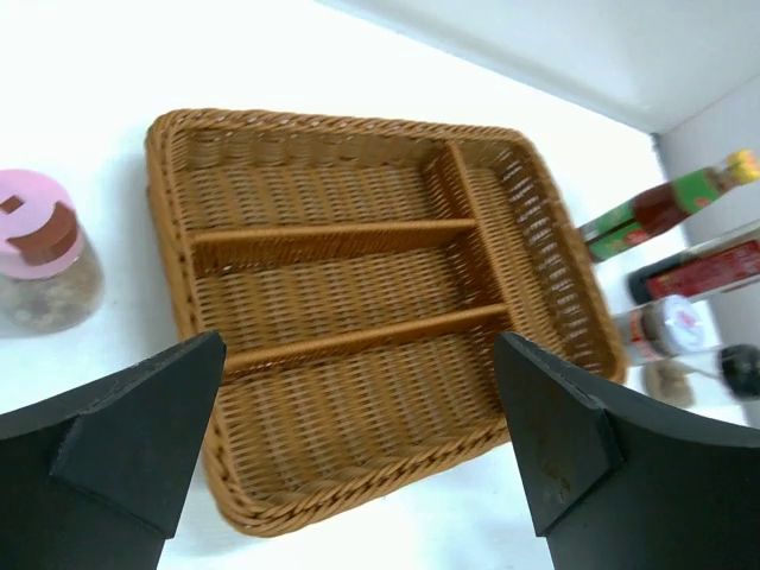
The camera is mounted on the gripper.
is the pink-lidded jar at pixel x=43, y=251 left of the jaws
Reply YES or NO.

YES

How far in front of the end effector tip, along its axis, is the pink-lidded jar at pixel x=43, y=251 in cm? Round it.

8 cm

